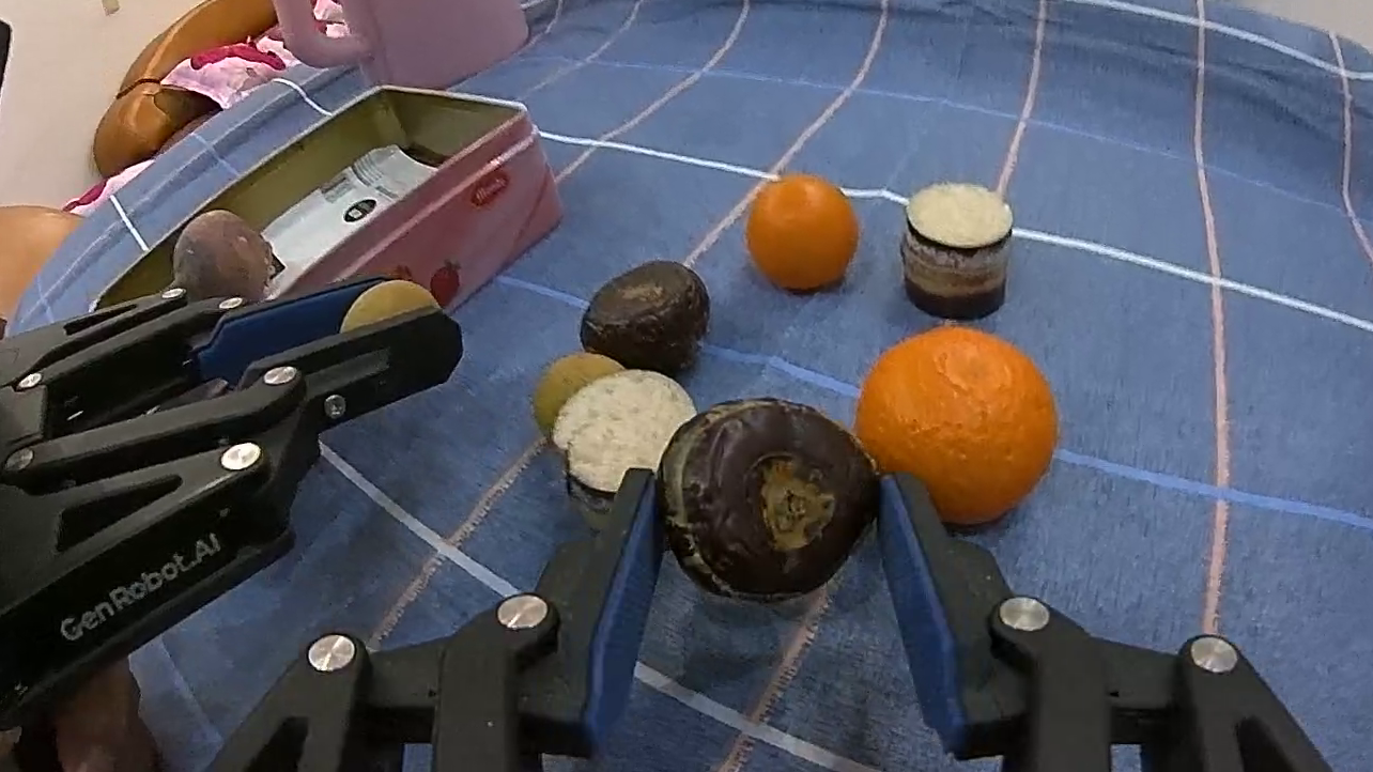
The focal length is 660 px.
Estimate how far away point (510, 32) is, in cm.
43.6
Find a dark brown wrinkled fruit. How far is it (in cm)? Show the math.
Location: (768, 495)
Edges: (768, 399), (768, 599)
Span in the image = 599 - 399 = 200 px
Physical span ~ 3.5 cm
Distance from the camera = focal length * physical span / span in the image = 660 * 3.5 / 200 = 11.6 cm
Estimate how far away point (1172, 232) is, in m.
0.217
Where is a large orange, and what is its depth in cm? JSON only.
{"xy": [958, 408], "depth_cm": 13.2}
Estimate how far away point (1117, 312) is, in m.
0.191
